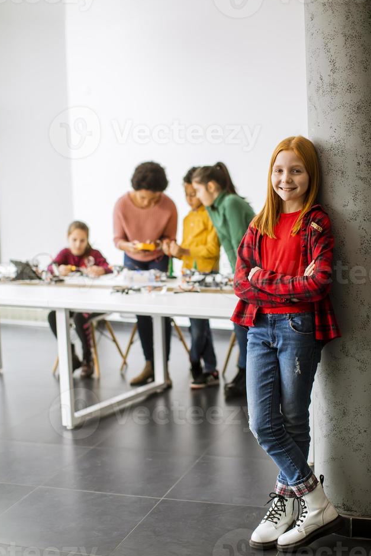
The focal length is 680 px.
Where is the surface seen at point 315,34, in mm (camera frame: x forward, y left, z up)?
(2343, -450, 842)

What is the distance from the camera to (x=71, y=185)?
6.67 metres

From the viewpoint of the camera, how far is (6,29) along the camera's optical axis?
21.9ft

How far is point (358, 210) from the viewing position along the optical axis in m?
2.35

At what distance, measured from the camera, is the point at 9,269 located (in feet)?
15.3

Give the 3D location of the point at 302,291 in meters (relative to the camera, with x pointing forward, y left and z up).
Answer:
(2.26, -0.39, -0.05)

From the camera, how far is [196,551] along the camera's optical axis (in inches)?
94.7

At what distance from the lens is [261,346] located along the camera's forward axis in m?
2.38

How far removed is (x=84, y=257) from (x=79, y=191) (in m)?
1.95

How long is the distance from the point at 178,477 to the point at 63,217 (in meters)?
4.13

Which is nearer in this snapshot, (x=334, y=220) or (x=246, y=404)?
(x=334, y=220)

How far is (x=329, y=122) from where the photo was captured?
236 cm

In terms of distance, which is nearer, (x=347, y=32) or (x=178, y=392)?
(x=347, y=32)

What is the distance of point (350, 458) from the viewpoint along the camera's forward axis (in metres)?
2.46

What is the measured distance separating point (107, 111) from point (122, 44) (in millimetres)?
611

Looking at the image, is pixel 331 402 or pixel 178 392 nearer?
pixel 331 402

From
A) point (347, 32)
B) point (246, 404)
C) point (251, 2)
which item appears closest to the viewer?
point (347, 32)

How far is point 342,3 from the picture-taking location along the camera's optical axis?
2.28 meters

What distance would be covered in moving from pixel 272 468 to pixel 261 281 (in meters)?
1.22

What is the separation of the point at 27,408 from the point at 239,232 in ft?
5.59

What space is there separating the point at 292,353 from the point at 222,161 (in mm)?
3938

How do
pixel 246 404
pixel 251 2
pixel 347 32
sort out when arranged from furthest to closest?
1. pixel 251 2
2. pixel 246 404
3. pixel 347 32

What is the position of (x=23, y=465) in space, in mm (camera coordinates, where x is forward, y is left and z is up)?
(3284, 788, -911)
